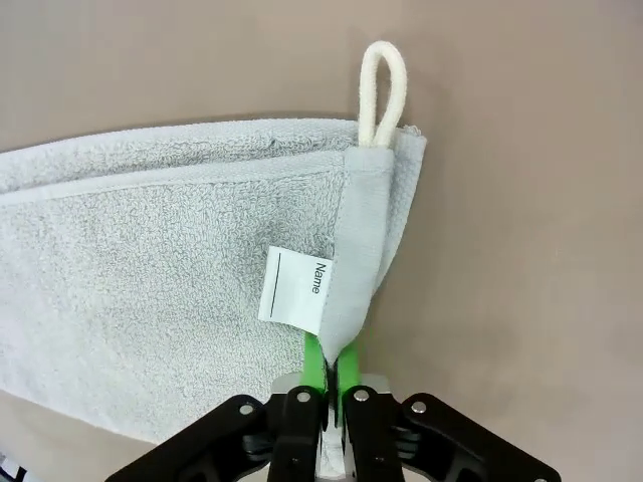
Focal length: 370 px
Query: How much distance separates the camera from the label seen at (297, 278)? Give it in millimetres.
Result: about 133 mm
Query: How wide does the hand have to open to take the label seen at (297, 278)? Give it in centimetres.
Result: about 2.4 cm
